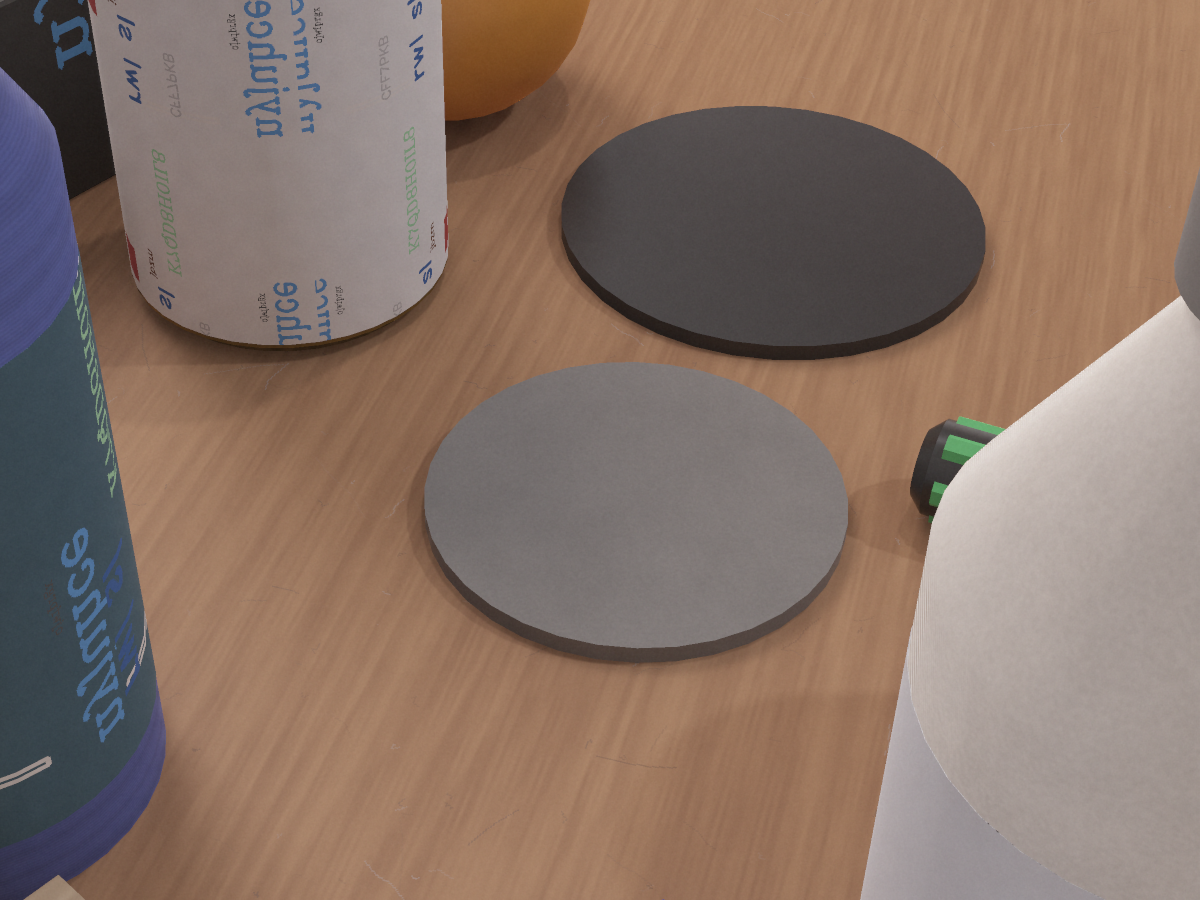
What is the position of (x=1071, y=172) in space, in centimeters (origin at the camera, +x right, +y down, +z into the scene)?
(12.2, -7.2, 50.1)

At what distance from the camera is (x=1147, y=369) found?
193mm

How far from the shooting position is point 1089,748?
0.19 meters

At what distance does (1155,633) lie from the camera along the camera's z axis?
0.618ft

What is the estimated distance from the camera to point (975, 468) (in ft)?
0.72

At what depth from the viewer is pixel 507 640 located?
370mm

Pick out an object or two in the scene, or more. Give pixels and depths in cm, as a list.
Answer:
- coaster (635, 512): 39.3 cm

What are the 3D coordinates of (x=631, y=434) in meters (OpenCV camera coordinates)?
(0.007, -0.003, 0.411)

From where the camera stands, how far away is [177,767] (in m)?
0.34

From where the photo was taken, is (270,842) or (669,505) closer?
(270,842)

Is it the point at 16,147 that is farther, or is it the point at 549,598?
the point at 549,598

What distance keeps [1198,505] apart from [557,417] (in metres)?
0.24

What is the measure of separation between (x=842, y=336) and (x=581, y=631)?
0.362 ft

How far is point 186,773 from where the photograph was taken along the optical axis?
344mm

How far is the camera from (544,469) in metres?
0.40

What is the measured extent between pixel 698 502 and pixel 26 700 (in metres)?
0.15

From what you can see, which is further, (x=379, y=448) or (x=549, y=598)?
(x=379, y=448)

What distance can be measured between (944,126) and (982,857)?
334 mm
